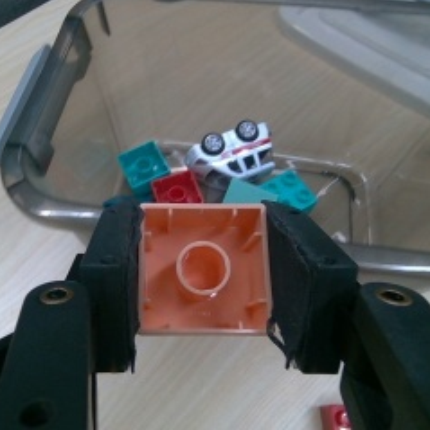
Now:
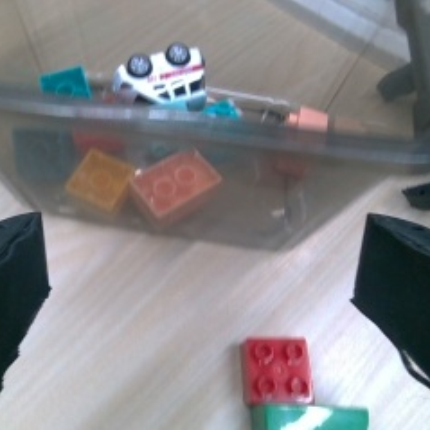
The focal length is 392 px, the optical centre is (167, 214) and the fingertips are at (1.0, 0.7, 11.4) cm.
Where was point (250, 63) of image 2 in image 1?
[308, 123]
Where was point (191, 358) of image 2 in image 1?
[276, 420]
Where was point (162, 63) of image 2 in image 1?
[234, 140]
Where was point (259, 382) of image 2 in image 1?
out of view
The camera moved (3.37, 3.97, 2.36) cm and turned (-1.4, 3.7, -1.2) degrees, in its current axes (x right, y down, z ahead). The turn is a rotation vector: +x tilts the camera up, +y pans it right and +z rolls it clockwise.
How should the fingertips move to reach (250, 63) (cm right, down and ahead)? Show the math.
In image 1: (308, 123)
Lens distortion: small
Without the rotation = (308, 123) rotated by (1.4, -3.7, 1.2) degrees = (283, 118)
Disparity in y = 118 − 63 = 55 px
Pixels from centre = 118 − 214 = -96 px
Depth = (focal length × move down − pixels from centre × move ahead) / disparity = (392 × 3.97 − (-96) × 2.36) / 55 = (1556.24 − (-226.56)) / 55 = 1782.8 / 55 = 32.4 cm
Right of the camera = (x − centre x) × depth / focal length = (250 − 167) × 32.4 / 392 = 6.9 cm
Down from the camera = (y − centre y) × depth / focal length = (63 − 214) × 32.4 / 392 = -12.5 cm
Offset = (right, down, depth) − fingertips = (6.9, -12.5, 32.4) − (1.0, 0.7, 11.4) = (5.9, -13.2, 21.0) cm
Between the fingers? no
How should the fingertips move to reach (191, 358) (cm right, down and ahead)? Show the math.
In image 1: (276, 420)
Lens distortion: small
Without the rotation = (276, 420) rotated by (1.4, -3.7, 1.2) degrees = (244, 407)
Disparity in x = 244 − 191 = 53 px
Pixels from centre = 244 − 167 = 77 px
Depth = (focal length × move right − pixels from centre × move ahead) / disparity = (392 × 3.37 − 77 × 2.36) / 53 = (1321.04 − 181.72) / 53 = 1139.32 / 53 = 21.5 cm
Right of the camera = (x − centre x) × depth / focal length = (191 − 167) × 21.5 / 392 = 1.3 cm
Down from the camera = (y − centre y) × depth / focal length = (358 − 214) × 21.5 / 392 = 7.9 cm
Offset = (right, down, depth) − fingertips = (1.3, 7.9, 21.5) − (1.0, 0.7, 11.4) = (0.3, 7.2, 10.1) cm
Between the fingers? no
